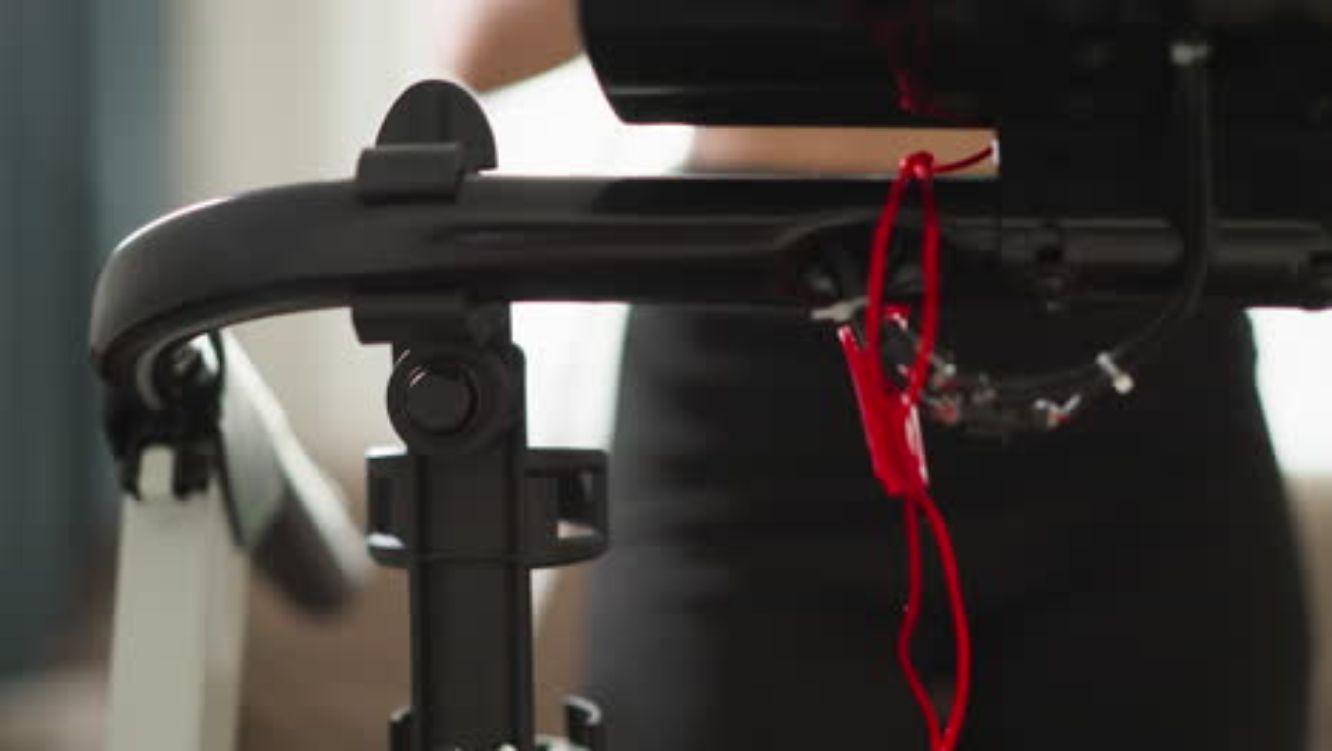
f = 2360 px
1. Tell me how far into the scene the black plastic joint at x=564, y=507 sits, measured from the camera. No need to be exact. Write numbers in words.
seventy-six centimetres
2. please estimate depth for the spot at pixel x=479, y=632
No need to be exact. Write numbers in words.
seventy-three centimetres
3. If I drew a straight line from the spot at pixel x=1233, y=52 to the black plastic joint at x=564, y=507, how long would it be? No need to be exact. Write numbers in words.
twenty-five centimetres
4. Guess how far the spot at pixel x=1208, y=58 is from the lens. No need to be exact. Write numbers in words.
sixty-seven centimetres
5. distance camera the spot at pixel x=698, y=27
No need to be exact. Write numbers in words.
sixty-seven centimetres
